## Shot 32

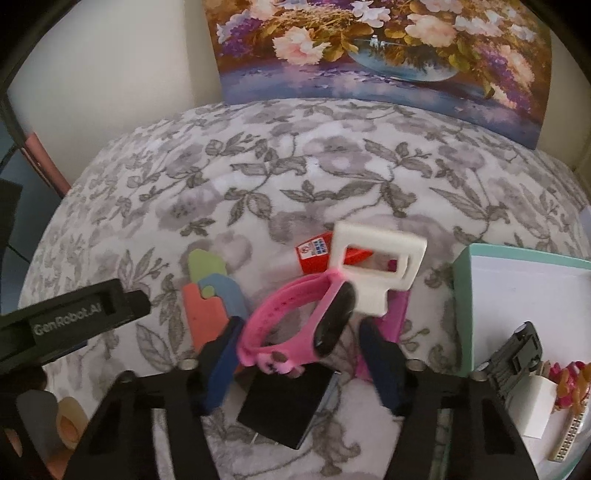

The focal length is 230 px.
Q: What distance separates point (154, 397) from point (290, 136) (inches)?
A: 10.8
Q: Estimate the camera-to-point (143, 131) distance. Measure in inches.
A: 15.3
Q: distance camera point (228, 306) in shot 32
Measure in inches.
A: 5.4
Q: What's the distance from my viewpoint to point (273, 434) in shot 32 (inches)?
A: 3.6
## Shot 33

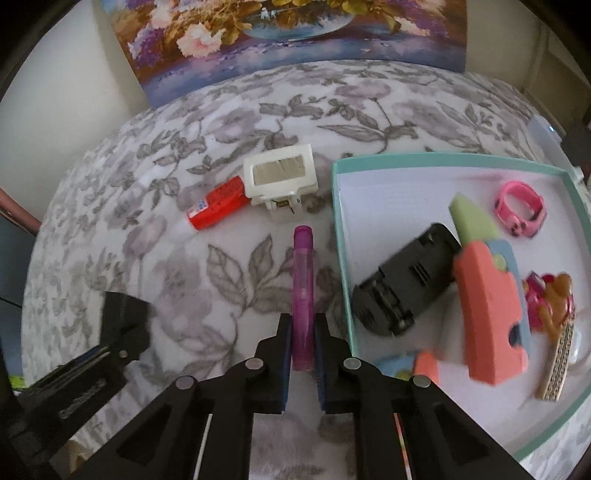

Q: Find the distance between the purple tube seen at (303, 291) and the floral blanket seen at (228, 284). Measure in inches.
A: 2.5
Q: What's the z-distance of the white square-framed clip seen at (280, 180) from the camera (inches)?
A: 5.9
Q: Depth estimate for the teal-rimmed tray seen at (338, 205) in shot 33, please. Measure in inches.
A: 5.0
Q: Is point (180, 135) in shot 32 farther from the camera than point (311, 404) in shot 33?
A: yes
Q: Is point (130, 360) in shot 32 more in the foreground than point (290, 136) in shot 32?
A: yes
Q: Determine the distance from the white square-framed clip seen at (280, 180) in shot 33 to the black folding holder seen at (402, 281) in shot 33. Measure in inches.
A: 4.0
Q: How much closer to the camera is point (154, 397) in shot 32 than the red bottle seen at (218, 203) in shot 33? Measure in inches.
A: 4.0
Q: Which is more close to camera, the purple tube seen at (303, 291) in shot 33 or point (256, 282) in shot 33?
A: purple tube seen at (303, 291) in shot 33
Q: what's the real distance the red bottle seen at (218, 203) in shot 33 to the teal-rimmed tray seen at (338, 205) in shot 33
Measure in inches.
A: 3.5
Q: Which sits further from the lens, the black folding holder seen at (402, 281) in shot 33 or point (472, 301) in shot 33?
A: black folding holder seen at (402, 281) in shot 33
